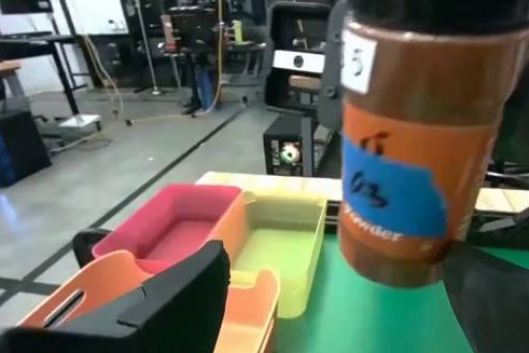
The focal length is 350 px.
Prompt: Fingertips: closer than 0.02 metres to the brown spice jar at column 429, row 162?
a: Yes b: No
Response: b: No

